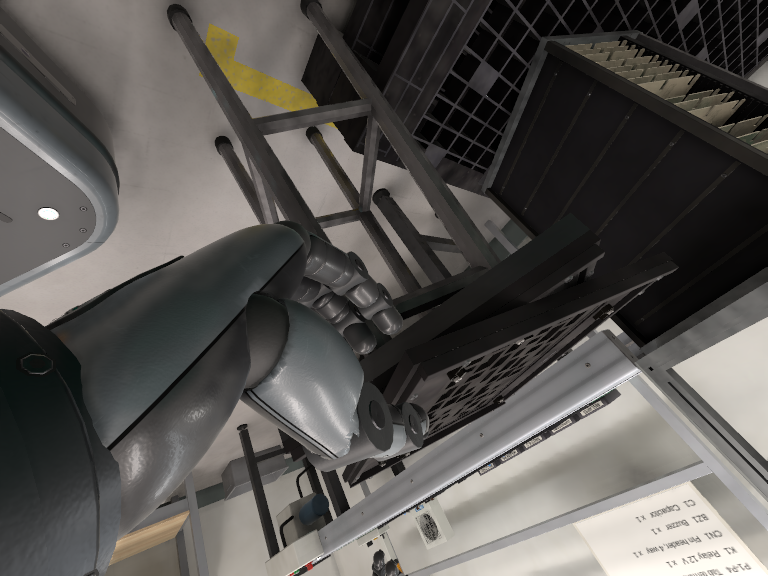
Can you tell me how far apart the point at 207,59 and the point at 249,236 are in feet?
1.699

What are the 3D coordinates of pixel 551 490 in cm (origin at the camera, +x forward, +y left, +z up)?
(147.3, -73.2, -88.5)

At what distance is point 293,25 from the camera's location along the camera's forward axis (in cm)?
64.3

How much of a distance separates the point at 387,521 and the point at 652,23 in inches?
57.65

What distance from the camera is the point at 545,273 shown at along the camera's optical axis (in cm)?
22.8

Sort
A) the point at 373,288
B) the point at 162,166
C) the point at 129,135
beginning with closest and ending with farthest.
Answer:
the point at 373,288, the point at 129,135, the point at 162,166

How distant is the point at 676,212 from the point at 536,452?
4.448 ft

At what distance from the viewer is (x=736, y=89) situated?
1.742 feet

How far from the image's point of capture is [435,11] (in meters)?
0.472

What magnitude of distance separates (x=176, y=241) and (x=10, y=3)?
0.489 m

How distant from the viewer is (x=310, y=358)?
0.086 m

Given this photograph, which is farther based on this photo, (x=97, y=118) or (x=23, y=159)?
(x=97, y=118)

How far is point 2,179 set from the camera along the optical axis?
1.365 ft

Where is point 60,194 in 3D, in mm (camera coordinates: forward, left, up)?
(457, 438, 127)

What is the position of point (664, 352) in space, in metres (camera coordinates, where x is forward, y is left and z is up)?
(0.503, -0.419, -0.096)

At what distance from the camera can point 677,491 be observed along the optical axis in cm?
103.6

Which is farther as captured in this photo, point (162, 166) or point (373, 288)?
point (162, 166)

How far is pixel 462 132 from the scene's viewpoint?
699 mm

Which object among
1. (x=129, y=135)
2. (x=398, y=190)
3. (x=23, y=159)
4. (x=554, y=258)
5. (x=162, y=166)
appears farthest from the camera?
(x=398, y=190)

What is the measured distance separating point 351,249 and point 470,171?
1.878 feet

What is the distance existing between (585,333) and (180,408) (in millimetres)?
410

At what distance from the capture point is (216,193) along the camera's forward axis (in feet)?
2.712

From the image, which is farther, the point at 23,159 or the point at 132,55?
the point at 132,55
